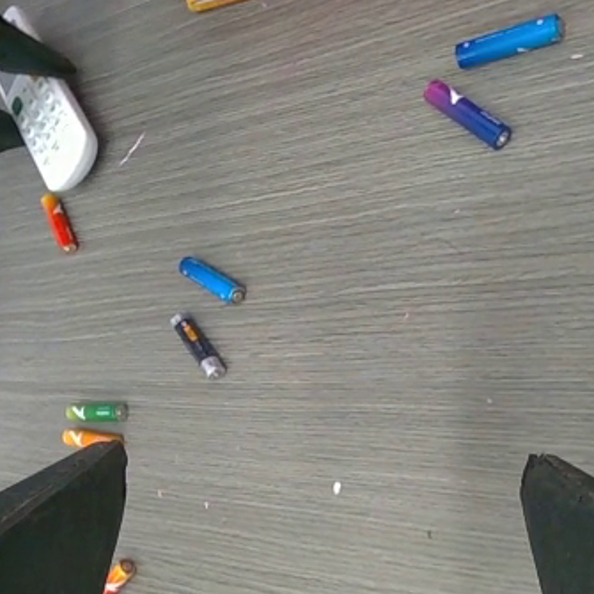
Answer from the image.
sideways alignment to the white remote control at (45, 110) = Left 173 mm.
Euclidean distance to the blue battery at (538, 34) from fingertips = 212 mm.
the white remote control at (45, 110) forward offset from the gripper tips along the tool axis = 309 mm.
